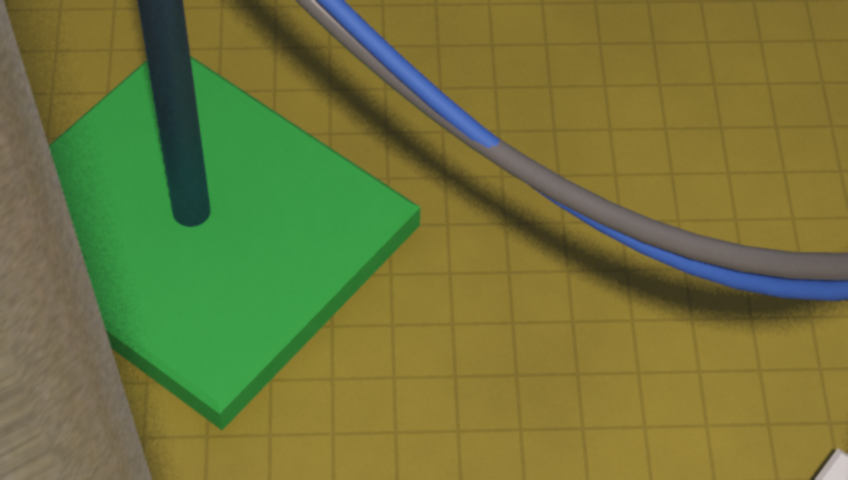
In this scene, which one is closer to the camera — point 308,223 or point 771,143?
point 308,223

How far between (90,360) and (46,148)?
34mm

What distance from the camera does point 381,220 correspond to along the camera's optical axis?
0.595 meters

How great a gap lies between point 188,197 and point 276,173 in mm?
38

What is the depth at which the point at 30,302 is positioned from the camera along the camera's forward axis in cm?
20.4

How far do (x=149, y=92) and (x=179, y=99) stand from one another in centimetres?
8.9

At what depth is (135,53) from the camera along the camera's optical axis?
0.652 m

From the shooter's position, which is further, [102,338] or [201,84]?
[201,84]

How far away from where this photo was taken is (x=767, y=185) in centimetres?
62.5

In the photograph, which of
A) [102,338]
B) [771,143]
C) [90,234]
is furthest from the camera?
[771,143]

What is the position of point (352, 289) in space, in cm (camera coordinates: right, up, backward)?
(-2.3, -1.6, -59.1)

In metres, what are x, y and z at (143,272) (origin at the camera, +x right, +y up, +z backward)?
(-0.090, -0.010, -0.582)

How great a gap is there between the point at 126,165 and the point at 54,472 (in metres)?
0.387

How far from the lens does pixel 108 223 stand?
592mm

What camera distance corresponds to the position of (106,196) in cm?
59.8

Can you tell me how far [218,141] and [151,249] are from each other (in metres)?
0.048

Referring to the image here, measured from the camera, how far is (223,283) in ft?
1.904

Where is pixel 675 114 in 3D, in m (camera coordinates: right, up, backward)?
(0.089, 0.045, -0.642)

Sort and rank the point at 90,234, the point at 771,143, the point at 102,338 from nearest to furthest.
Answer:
the point at 102,338, the point at 90,234, the point at 771,143

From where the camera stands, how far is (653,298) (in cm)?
59.9

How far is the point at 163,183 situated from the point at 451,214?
9.8cm

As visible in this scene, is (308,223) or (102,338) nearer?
(102,338)

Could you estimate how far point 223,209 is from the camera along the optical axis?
0.597 meters
